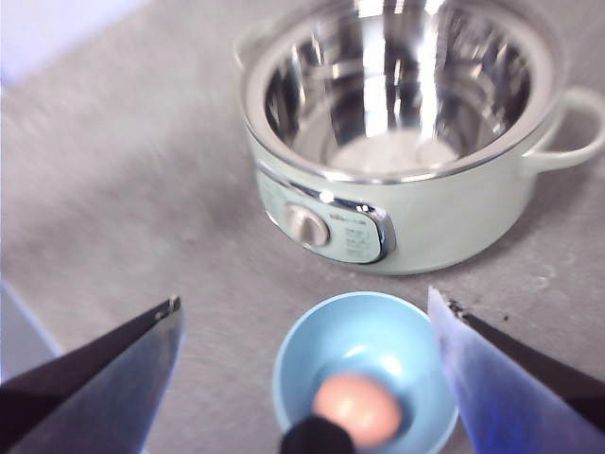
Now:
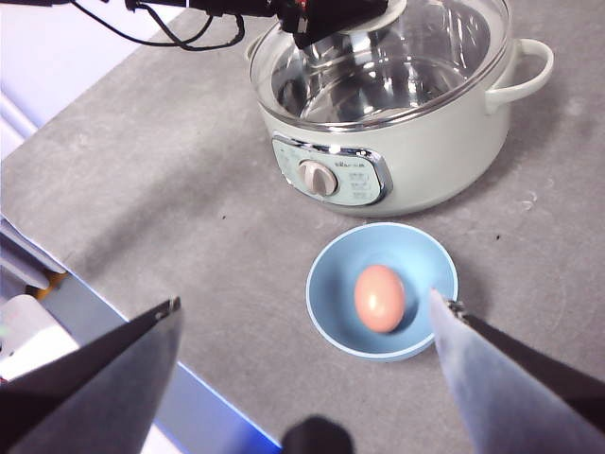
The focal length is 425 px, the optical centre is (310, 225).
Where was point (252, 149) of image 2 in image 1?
[232, 161]
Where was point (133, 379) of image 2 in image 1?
on the gripper
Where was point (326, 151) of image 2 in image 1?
[319, 198]
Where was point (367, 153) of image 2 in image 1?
[369, 209]
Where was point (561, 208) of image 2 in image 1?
[582, 292]
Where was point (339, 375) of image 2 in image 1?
out of view
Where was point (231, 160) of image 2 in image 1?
[206, 170]
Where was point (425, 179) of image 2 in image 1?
[434, 245]
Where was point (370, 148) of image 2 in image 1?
[373, 203]
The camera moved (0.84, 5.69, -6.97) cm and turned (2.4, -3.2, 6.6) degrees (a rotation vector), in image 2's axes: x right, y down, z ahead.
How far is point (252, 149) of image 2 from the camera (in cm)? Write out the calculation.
Same point in image 1: (232, 161)
Lens distortion: small
With the camera's turn undone = (232, 161) rotated by (-2.4, 3.2, -6.6) degrees = (251, 187)
Disparity in y = 187 - 149 = 38 px
Pixels from centre = 187 - 225 = -38 px
Depth = (focal length * move down - pixels from centre * move ahead) / disparity = (425 * 5.69 - (-38) * (-6.97)) / 38 = (2418.25 - 264.86) / 38 = 2153.39 / 38 = 56.7 cm
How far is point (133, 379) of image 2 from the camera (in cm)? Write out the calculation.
Same point in image 1: it moves with the camera, so can't triangulate
Estimated depth ~ 9.9 cm
